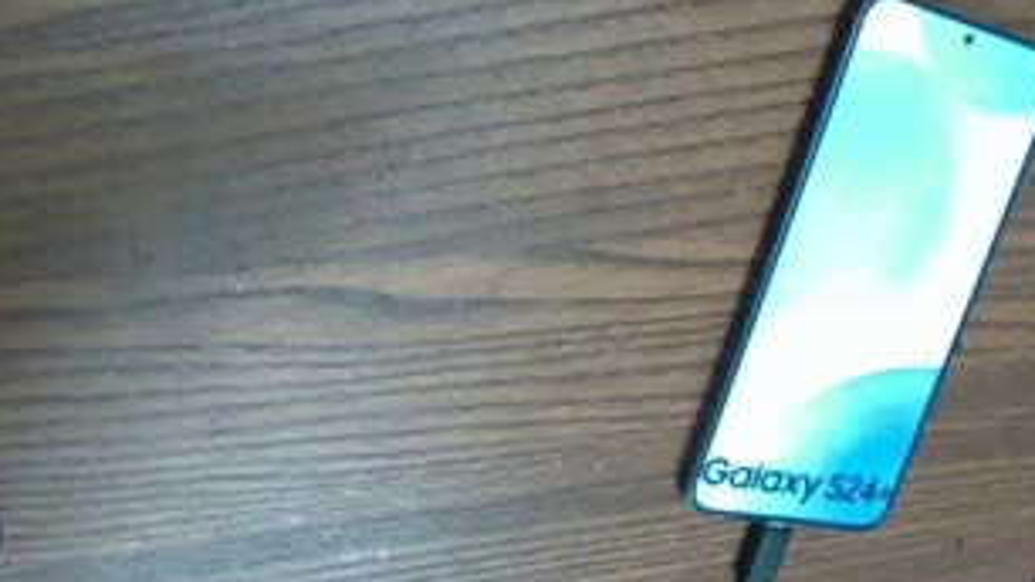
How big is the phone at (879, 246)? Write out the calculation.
Physical size ≈ 15.5 cm
Opposite edges: (780, 519), (962, 20)
Size in the image = √((962 - 780)² + (519 - 20)²) = 531 px
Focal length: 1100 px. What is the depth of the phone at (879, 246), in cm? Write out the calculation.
Depth = focal length · physical size / size in the image = 1100 · 15.5 / 531 = 32.1 cm
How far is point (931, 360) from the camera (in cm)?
33.5
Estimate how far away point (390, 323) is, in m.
0.280
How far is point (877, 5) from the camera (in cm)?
29.5
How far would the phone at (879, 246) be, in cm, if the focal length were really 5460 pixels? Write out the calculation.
Depth = focal length · physical size / size in the image = 5460 · 15.5 / 531 = 159.4 cm
